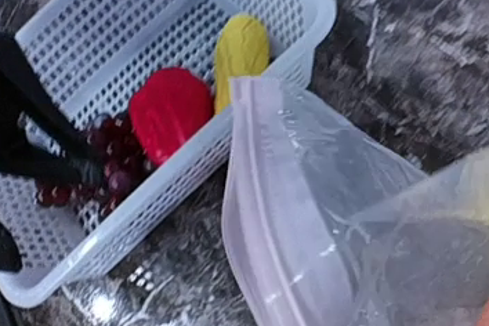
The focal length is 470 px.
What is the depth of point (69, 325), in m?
0.389
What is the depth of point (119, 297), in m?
0.390
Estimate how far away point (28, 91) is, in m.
0.164
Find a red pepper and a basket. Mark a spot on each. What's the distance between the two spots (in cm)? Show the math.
Red pepper: pixel (169, 109), depth ≈ 37.5 cm
Basket: pixel (148, 8), depth ≈ 47.0 cm
Gap in the image plane ≈ 12.8 cm
Depth gap = 47.0 - 37.5 = 9.5 cm
Straight-line distance = sqrt(gap in the image plane^2 + depth gap^2) = sqrt(12.8^2 + 9.5^2) = 15.9 cm
